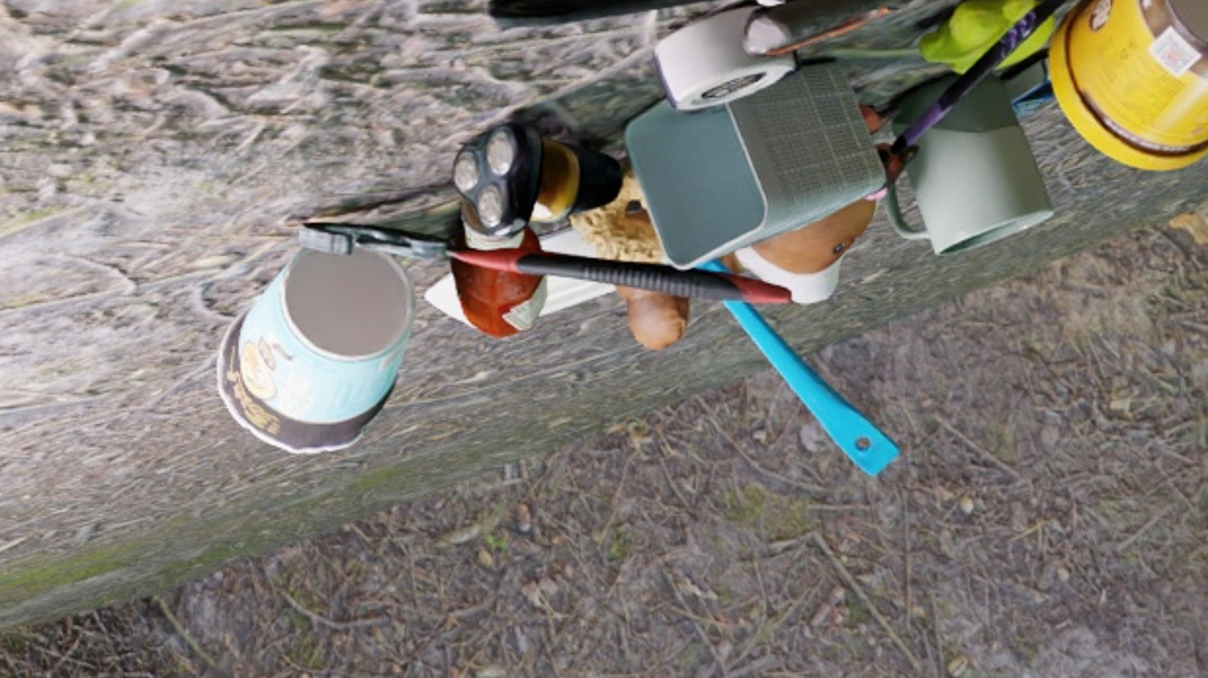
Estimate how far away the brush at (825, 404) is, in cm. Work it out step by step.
Opposite edges: (607, 203), (871, 475)
True size across the line of sight: about 22.7 cm
Apparent size = sqrt((871 - 607)^2 + (475 - 203)^2) = 379 px
Focal length: about 1790 px
Depth = focal length * true size / apparent size = 1790 * 22.7 / 379 = 107.2 cm
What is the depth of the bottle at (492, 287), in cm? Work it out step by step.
Opposite edges: (472, 247), (502, 338)
True size across the line of sight: about 5.9 cm
Apparent size = sqrt((502 - 472)^2 + (338 - 247)^2) = 96 px
Depth = focal length * true size / apparent size = 1790 * 5.9 / 96 = 110.0 cm
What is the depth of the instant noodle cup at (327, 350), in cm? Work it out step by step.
Opposite edges: (314, 249), (314, 453)
True size across the line of sight: about 12.1 cm
Apparent size = 453 - 249 = 204 px
Depth = focal length * true size / apparent size = 1790 * 12.1 / 204 = 106.2 cm
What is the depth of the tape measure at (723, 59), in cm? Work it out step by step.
Opposite edges: (671, 102), (794, 57)
True size across the line of sight: about 6.4 cm
Apparent size = sqrt((794 - 671)^2 + (102 - 57)^2) = 131 px
Depth = focal length * true size / apparent size = 1790 * 6.4 / 131 = 87.5 cm
